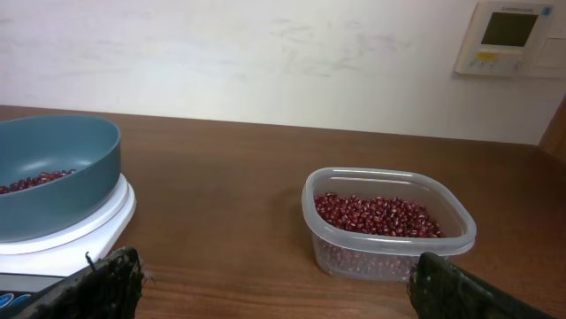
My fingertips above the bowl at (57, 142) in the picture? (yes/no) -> No
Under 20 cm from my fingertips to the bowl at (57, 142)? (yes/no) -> No
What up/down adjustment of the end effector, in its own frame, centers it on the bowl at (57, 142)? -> 5.6 cm down
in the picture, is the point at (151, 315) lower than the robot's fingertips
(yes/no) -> Yes
